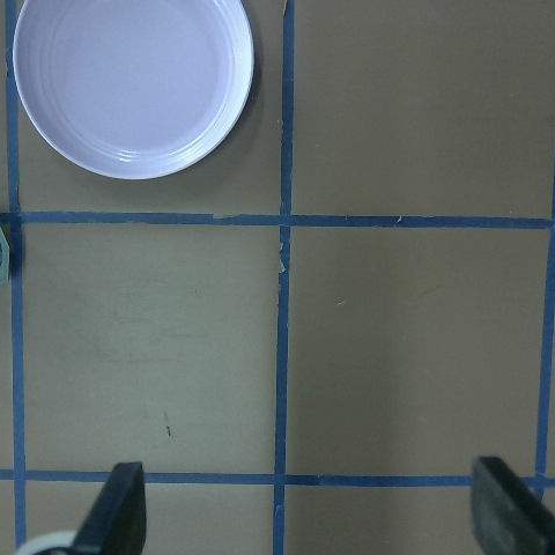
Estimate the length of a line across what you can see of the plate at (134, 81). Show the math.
Real size ≈ 19.3 cm
Edges: (17, 90), (249, 90)
Size in the image = 249 - 17 = 232 px
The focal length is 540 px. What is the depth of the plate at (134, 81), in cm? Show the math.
Depth = focal length * real size / size in the image = 540 * 19.3 / 232 = 44.9 cm
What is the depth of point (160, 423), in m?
0.496
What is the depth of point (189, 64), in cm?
46.4
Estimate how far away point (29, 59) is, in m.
0.451
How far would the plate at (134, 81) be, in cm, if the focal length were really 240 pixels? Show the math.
Depth = focal length * real size / size in the image = 240 * 19.3 / 232 = 20.0 cm
